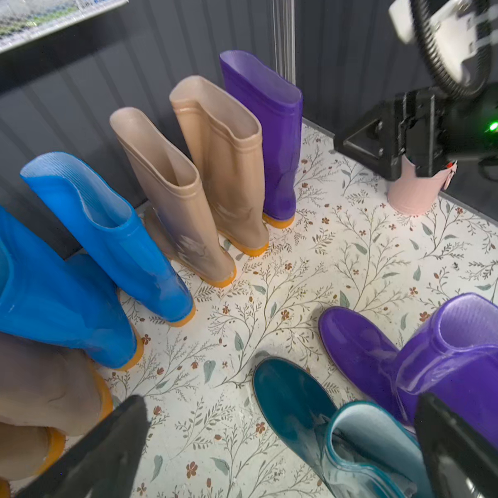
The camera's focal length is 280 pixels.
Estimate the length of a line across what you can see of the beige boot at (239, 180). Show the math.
Physical size ≈ 28.1 cm
Opposite edges: (202, 77), (265, 250)
Size in the image = √((265 − 202)² + (250 − 77)²) = 184 px
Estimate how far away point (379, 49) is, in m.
0.566
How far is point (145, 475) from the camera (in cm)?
38.2
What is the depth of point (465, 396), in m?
0.235
